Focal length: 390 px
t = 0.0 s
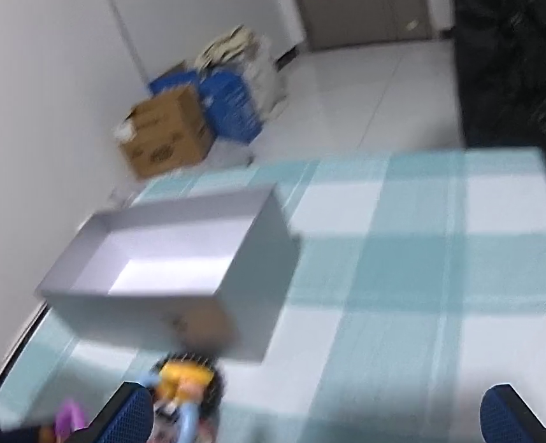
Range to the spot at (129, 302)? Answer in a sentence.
That's 22.0 centimetres.
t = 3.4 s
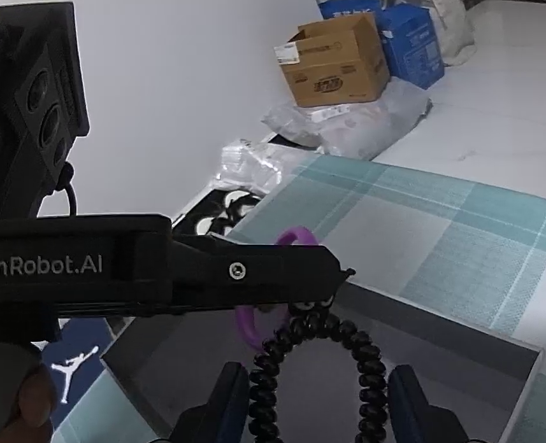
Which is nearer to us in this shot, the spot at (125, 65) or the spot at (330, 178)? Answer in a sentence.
The spot at (330, 178) is nearer.
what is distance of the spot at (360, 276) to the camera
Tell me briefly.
Close to 23.6 centimetres.
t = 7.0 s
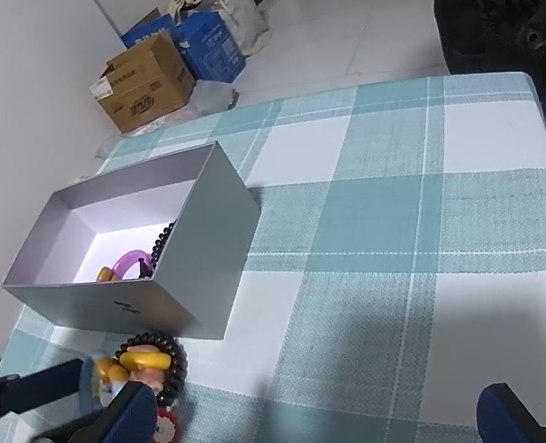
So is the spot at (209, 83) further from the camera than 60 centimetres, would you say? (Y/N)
Y
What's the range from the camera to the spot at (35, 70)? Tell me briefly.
99.7 centimetres.
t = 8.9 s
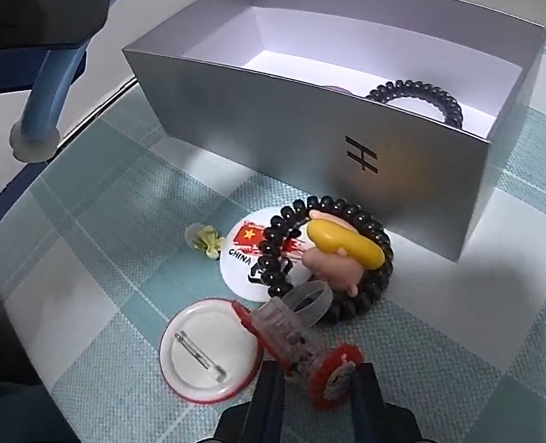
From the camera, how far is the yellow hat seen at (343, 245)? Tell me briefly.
Somewhere near 12.7 centimetres.
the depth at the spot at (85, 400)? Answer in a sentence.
I'd estimate 14.2 centimetres.
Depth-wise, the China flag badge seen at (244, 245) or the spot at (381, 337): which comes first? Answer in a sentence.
The spot at (381, 337) is closest.
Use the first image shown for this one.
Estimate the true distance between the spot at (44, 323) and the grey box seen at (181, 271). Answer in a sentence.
They're about 16.2 centimetres apart.
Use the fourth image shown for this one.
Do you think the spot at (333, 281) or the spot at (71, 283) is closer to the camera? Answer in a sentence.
The spot at (333, 281) is closer.
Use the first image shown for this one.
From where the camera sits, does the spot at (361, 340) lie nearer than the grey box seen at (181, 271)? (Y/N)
Y
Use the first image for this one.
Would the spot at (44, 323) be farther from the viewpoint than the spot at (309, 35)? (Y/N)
N
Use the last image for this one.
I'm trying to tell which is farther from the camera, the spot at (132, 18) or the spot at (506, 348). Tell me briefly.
The spot at (132, 18), I'd say.
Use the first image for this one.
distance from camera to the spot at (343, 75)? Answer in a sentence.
It's roughly 193.3 centimetres from the lens.
